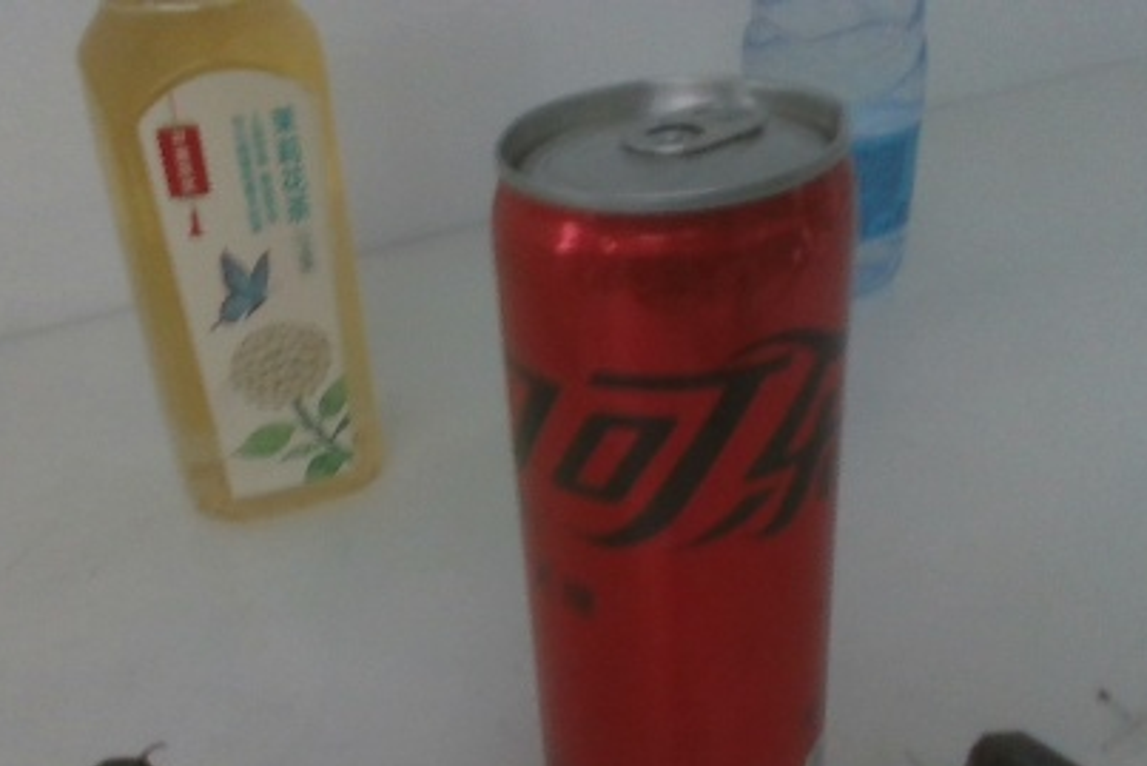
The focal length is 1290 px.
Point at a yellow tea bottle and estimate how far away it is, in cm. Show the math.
Location: (237, 257)
Endpoints: (133, 267), (349, 229)
Size in the image = sqrt((349 - 133)**2 + (267 - 229)**2) = 219 px
Real size ~ 5.8 cm
Depth = focal length * real size / size in the image = 1290 * 5.8 / 219 = 34.2 cm
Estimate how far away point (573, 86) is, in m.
0.571
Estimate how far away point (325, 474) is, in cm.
38.6
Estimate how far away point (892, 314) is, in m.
0.485
